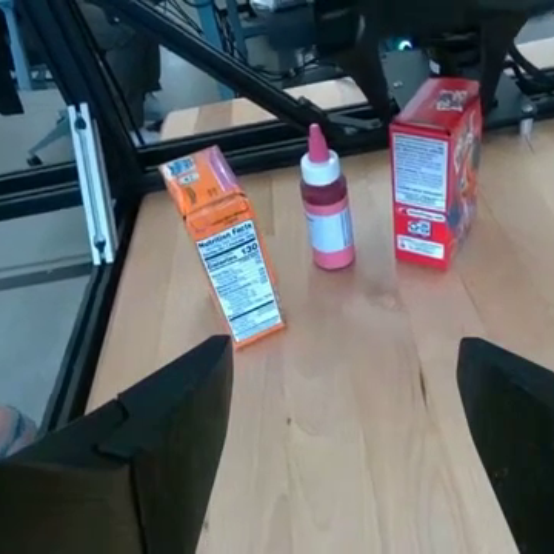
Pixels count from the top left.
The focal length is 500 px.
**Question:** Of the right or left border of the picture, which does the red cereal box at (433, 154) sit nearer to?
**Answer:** Right

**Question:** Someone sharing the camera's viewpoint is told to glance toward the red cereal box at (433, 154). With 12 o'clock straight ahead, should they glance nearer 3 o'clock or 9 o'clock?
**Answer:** 3 o'clock

